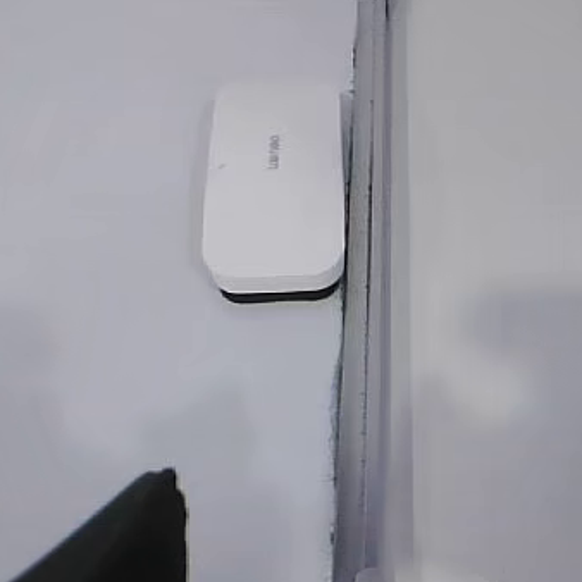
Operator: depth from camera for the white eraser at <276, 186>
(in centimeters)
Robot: 37.1 cm
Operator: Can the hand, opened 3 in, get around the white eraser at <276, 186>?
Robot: yes
